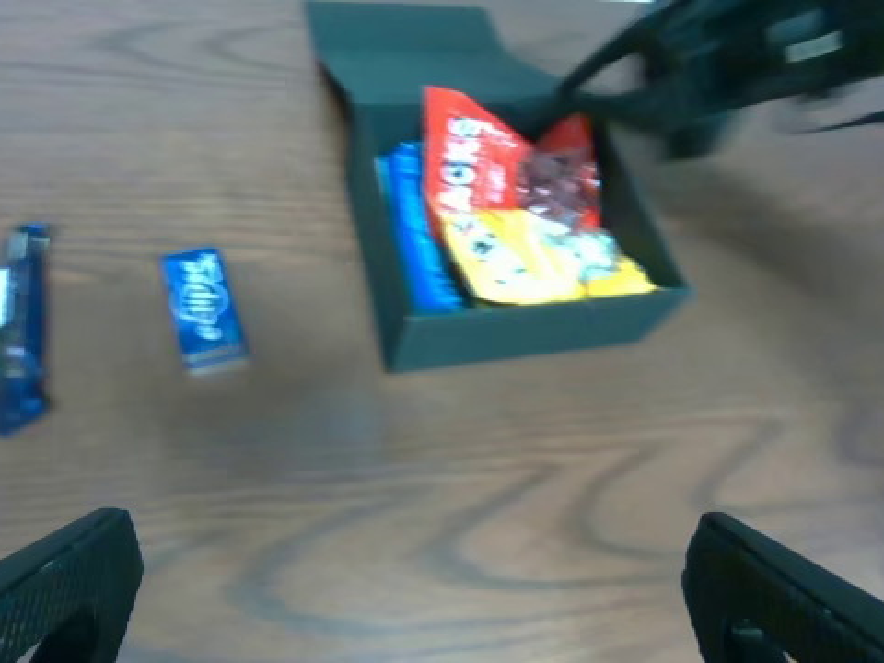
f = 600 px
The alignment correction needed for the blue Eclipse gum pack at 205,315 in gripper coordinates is 13.0 cm to the left and 8.8 cm down.
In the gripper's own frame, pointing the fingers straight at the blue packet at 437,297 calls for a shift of 2.0 cm to the right and 7.9 cm down.
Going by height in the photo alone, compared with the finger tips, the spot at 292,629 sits lower.
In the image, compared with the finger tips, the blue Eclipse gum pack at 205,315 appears higher.
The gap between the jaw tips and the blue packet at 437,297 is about 30.1 cm.
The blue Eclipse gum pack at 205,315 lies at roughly 38.6 cm from the camera.
